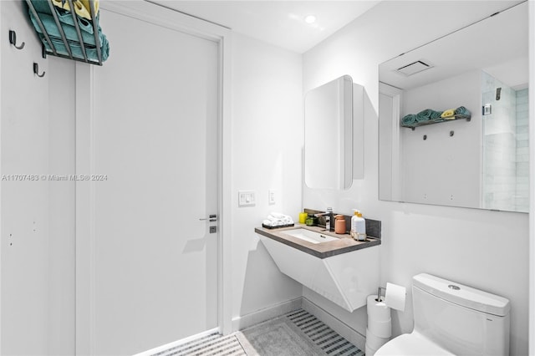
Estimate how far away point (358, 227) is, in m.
1.731
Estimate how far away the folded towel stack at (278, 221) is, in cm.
216.6
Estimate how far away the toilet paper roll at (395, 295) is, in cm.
152.6
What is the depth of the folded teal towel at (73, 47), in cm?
137.3
